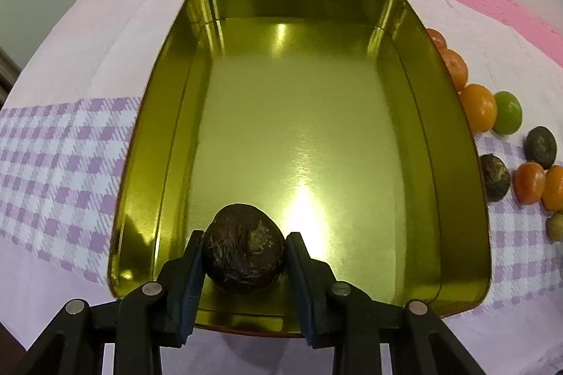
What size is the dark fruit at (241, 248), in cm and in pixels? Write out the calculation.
Real size ~ 3.5 cm
Opposite edges: (202, 248), (283, 248)
Size in the image = 283 - 202 = 81 px
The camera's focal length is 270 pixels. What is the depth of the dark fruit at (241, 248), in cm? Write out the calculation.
Distance = focal length * real size / size in the image = 270 * 3.5 / 81 = 11.7 cm
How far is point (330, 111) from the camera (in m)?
0.17
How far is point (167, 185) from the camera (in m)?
0.15
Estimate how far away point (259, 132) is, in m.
0.17
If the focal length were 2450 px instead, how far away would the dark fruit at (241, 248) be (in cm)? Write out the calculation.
Distance = focal length * real size / size in the image = 2450 * 3.5 / 81 = 105.9 cm
